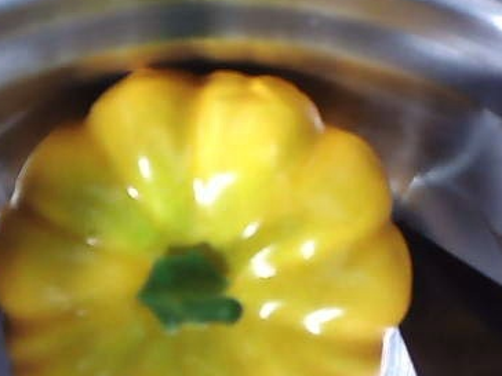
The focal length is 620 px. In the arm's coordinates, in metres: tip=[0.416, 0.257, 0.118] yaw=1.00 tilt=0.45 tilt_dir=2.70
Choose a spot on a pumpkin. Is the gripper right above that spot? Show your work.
Pumpkin: pixel (199, 252)
Spot straight below the gripper: (198, 247)
Gap right in the image ≈ 0.000 m
Gap up in the image ≈ 0.001 m
Image right, in the arm's axes = (cos(yaw), sin(yaw)) = (cos(1.00), sin(1.00)) = (0.540, 0.841)
Image up, in the arm's axes = (-sin(yaw), cos(yaw)) = (-0.841, 0.540)
Move = gap right * image right + gap up * image up = 0.000 * (0.540, 0.841) + 0.001 * (-0.841, 0.540) = (-0.001, 0.001) m
Goal = tip + move = (0.416, 0.257) + (-0.001, 0.001) = (0.415, 0.258) m
Length of the move = sqrt((-0.001)^2 + 0.001^2) = 0.001 m
Lined up (within 0.02 m)? 0.001 < 0.02, so yes
